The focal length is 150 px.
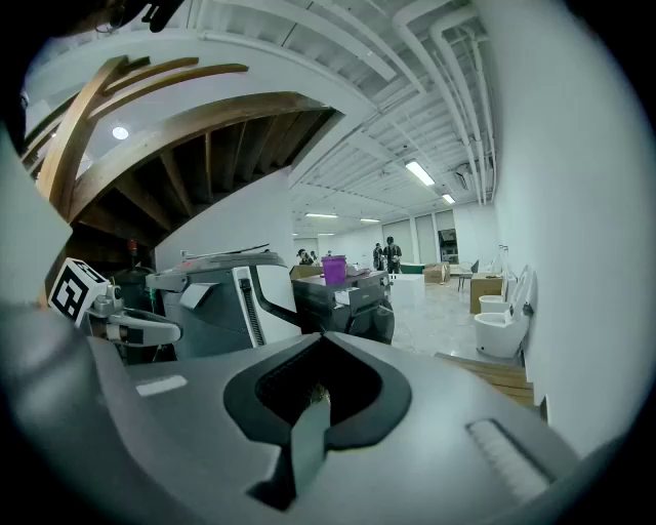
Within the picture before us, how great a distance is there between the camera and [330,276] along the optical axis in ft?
3.156

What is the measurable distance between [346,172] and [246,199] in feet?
6.600

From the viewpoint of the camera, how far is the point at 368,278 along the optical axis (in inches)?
39.92

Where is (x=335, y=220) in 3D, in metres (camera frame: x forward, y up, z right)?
(4.875, 1.192, 0.334)

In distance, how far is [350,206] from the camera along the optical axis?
4569 millimetres

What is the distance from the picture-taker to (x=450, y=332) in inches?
68.50

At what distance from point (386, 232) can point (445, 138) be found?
3647mm

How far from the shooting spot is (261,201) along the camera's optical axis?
200.8 cm

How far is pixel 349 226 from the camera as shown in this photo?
16.432 ft

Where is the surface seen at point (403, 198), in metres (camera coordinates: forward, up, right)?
(4.345, 1.857, 2.427)

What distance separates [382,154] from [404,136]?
0.433 m

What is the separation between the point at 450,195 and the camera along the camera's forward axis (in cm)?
352.2

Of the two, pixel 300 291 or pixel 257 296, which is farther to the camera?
pixel 300 291

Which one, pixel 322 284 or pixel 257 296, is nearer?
pixel 257 296

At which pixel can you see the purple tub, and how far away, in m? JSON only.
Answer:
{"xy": [334, 270], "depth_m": 0.951}

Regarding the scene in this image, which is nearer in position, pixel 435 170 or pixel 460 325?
pixel 460 325

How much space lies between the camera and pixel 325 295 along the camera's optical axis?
87.9cm

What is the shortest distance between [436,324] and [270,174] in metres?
3.488
